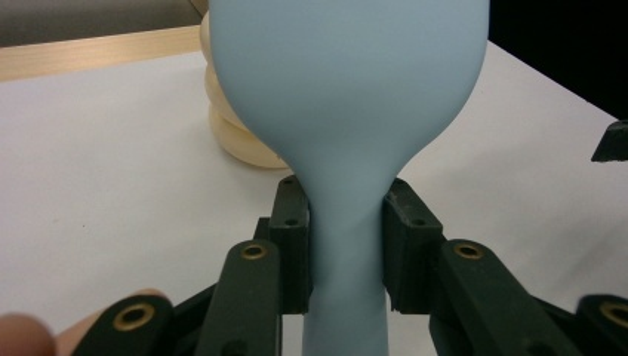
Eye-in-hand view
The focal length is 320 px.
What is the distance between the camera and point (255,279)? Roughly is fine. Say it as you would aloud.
six centimetres
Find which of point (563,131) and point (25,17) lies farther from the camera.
point (25,17)
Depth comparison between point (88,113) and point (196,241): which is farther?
point (88,113)
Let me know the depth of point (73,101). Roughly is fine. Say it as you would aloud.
twenty-seven centimetres
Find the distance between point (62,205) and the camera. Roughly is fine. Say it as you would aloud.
twenty-one centimetres
